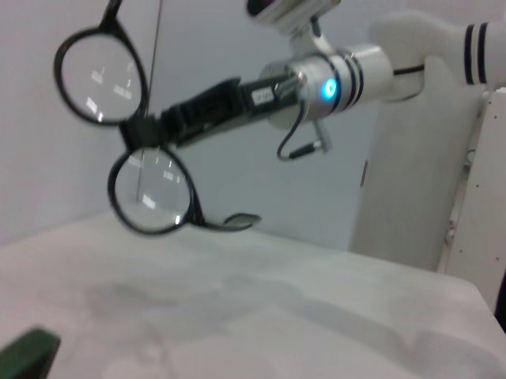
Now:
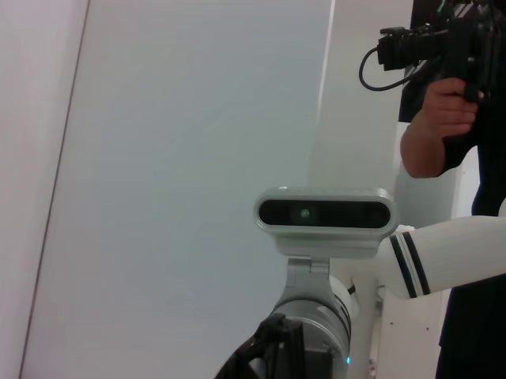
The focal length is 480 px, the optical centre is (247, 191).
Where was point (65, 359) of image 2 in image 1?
[172, 182]
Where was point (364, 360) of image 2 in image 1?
[444, 220]
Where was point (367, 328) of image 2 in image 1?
[451, 190]
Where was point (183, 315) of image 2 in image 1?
[270, 150]
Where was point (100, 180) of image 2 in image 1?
[195, 23]
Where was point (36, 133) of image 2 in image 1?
out of view
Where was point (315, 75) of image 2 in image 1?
out of view
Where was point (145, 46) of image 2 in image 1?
out of view
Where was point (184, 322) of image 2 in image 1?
[271, 156]
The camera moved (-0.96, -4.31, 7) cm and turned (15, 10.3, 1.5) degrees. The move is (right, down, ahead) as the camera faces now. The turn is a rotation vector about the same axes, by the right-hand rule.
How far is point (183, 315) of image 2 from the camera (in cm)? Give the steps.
Same point in image 1: (270, 150)
Lens distortion: small
Corrected for the turn = (270, 150) rotated by (-15, -10.3, -1.5) degrees = (183, 278)
Disparity in y = 278 − 315 = -37 px
Pixels from centre = 278 − 191 = 87 px
Depth = (focal length × move down − pixels from centre × move ahead) ÷ disparity = (480 × (-4.31) − 87 × 7) ÷ (-37) = (-2068.8 − 609) ÷ (-37) = -2677.8 ÷ (-37) = 72.4 cm
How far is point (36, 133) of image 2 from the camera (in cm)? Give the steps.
Same point in image 1: out of view, so can't triangulate
Depth ≈ 69.8 cm
